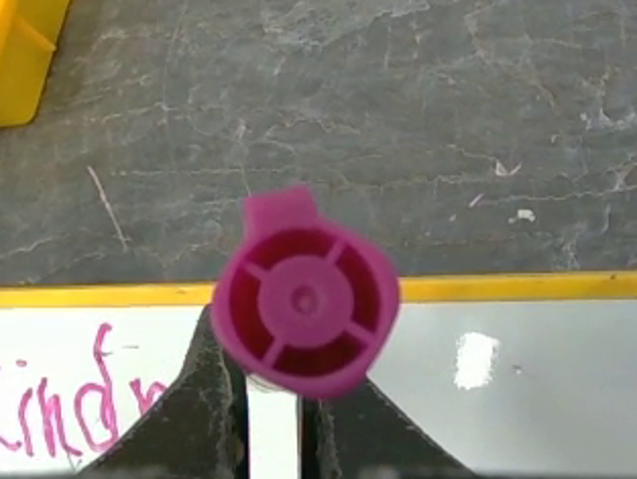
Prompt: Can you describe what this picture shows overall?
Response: A gripper with dark jaws holds a marker upright, with its magenta cap end facing the camera. Below it is a white board with a yellow edge and some pink handwriting, lying on a grey, marble-patterned surface. Part of a yellow object shows in the top left corner.

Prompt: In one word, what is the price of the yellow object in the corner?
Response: Unknown.

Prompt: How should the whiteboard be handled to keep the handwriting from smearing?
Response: Hold it by its edges and avoid touching the written area.

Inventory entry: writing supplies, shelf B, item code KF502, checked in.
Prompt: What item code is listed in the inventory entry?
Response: KF502

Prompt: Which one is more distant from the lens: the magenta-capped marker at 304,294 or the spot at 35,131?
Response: the spot at 35,131

